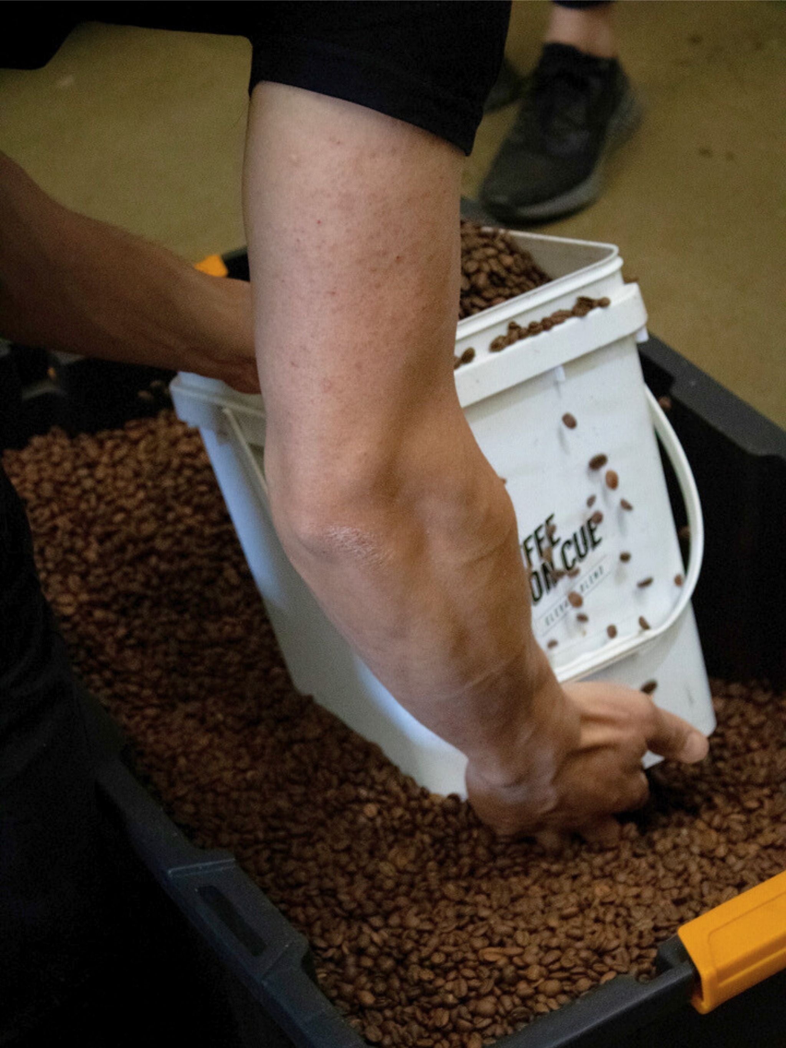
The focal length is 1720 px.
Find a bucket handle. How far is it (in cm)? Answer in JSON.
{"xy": [694, 555], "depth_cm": 105.6}
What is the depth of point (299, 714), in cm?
112.9
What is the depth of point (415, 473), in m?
0.74
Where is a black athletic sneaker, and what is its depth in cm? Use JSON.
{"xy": [560, 136], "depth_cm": 169.3}
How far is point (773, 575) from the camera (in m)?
1.12
